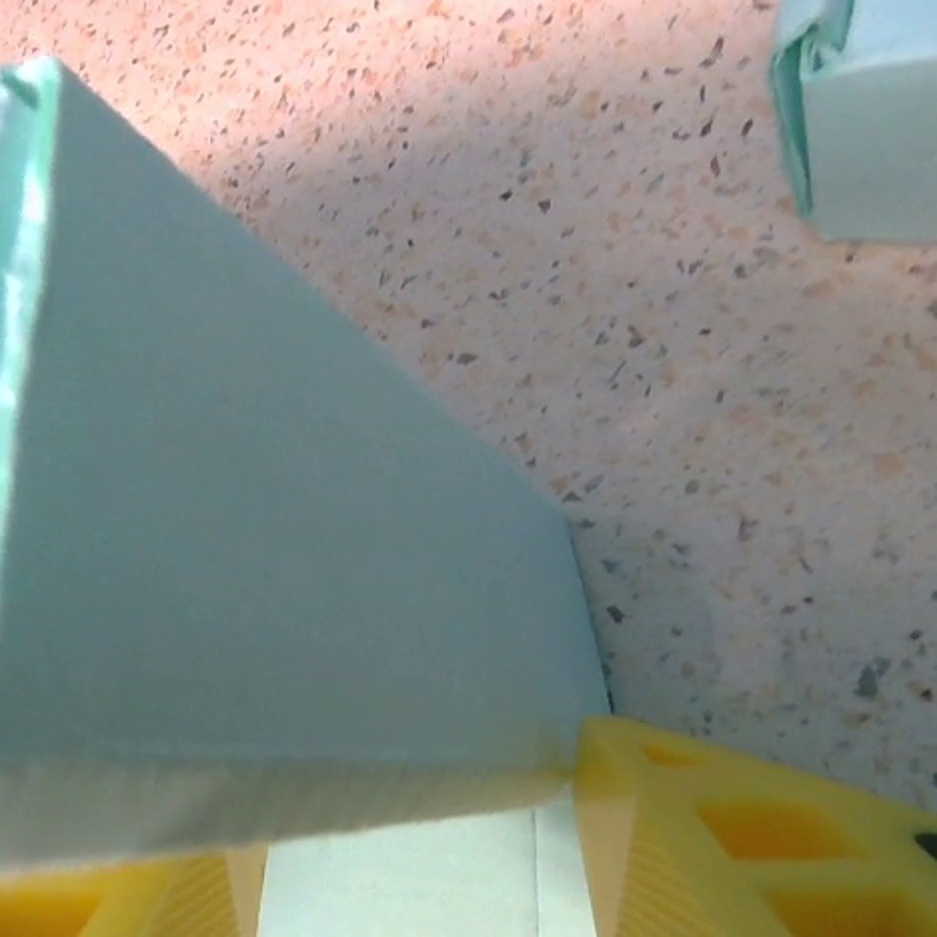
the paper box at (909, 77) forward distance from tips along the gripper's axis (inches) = 0.9
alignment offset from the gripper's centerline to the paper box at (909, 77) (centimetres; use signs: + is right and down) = [5.0, -7.3]
